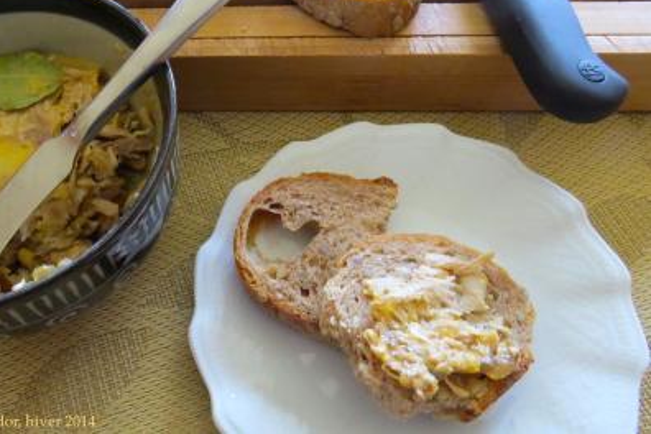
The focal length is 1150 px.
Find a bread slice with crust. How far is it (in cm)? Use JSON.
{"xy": [446, 303], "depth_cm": 46.1}
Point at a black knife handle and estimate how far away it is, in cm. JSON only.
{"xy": [536, 18], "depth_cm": 51.8}
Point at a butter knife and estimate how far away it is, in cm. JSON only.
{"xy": [94, 115], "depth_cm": 47.2}
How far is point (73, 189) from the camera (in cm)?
48.6
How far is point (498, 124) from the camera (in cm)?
56.5
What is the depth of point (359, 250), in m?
0.484
